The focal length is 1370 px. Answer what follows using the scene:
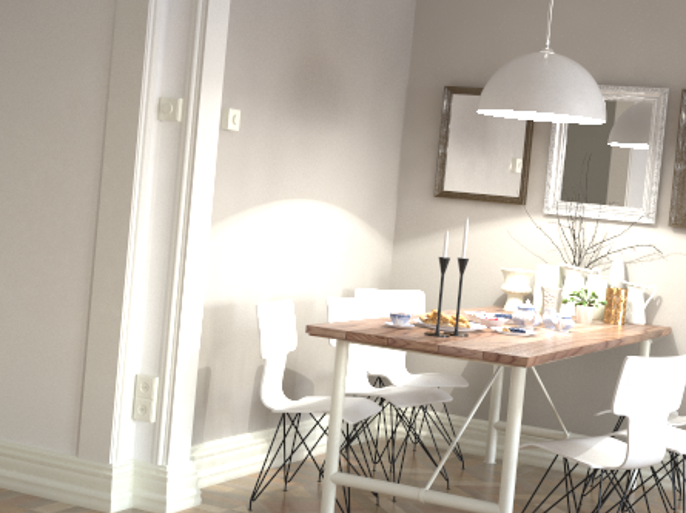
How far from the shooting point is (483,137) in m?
6.76

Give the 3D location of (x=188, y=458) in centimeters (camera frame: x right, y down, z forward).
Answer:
(-58, 77, 520)

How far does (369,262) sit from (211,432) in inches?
59.0

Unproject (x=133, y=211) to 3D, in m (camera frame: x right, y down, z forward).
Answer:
(-0.76, -0.16, 4.98)

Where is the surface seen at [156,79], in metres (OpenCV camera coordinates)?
(-0.68, -0.65, 5.01)

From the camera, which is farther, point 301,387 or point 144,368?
point 301,387

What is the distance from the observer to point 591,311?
20.0ft

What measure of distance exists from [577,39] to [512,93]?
4.22 feet

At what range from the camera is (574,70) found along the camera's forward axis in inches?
215

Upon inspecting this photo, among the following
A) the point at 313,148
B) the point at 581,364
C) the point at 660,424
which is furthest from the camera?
the point at 581,364

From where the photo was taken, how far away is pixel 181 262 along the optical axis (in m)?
5.04

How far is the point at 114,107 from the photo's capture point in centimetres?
500

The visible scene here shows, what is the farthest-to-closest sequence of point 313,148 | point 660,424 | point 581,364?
point 581,364, point 313,148, point 660,424

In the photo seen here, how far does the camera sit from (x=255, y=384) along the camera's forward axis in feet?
19.3

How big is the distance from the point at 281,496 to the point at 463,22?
8.70 ft

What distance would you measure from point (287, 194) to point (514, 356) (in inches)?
67.2

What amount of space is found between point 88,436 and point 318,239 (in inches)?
64.7

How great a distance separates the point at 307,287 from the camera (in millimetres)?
6223

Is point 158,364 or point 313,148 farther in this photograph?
point 313,148

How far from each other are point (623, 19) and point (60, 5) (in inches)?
108

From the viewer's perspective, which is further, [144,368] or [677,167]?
[677,167]

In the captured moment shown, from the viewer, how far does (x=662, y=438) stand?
4.78 metres

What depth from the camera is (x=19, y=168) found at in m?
5.22
